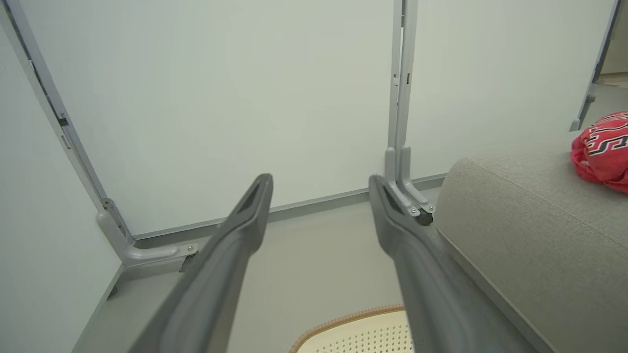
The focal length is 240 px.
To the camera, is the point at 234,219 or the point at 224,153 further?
the point at 224,153

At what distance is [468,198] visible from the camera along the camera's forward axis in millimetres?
544

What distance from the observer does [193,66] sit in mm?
638

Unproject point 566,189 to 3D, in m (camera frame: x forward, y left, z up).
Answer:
(0.402, -0.442, -0.034)

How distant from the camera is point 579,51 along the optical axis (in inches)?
36.60

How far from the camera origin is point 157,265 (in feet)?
2.340

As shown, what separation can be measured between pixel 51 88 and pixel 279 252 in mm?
758

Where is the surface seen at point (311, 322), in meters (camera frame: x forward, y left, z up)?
(0.582, 0.008, -0.375)

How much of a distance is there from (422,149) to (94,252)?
1.087m

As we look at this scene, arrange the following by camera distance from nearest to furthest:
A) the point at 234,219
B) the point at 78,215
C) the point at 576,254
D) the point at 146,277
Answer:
the point at 234,219, the point at 576,254, the point at 78,215, the point at 146,277

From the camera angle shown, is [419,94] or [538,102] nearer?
[419,94]

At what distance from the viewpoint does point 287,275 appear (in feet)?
2.331

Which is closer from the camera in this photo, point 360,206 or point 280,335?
point 280,335

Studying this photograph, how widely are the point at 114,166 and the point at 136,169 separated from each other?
0.191 ft

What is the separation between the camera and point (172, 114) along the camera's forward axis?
674 millimetres

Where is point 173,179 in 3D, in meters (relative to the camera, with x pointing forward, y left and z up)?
(0.751, 0.446, -0.031)

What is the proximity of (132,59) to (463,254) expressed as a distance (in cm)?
96.5

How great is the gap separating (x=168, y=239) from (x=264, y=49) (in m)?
0.726

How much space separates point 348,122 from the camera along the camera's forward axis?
32.56 inches

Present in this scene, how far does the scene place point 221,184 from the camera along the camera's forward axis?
2.624ft

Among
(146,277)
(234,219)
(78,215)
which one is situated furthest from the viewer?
(146,277)

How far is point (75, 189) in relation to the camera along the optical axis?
0.551 m

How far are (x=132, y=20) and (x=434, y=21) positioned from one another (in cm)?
86.1
